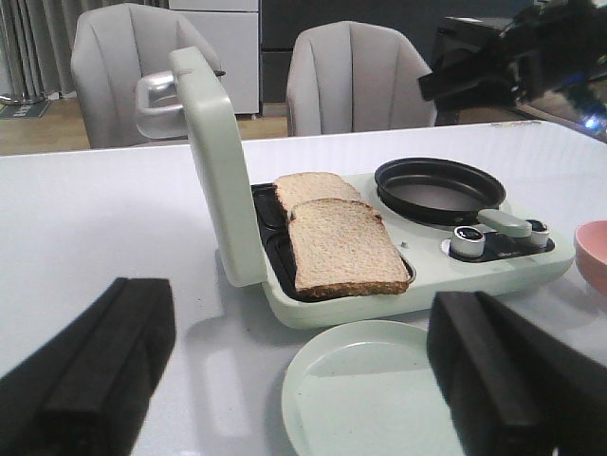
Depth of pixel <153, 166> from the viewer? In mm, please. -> 804 mm
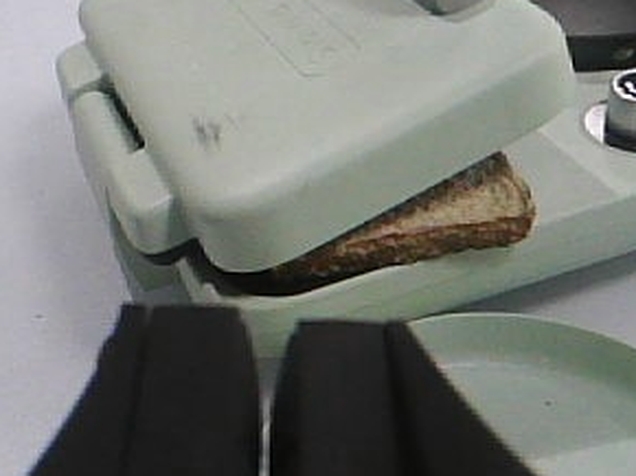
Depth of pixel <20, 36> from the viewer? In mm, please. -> 739 mm
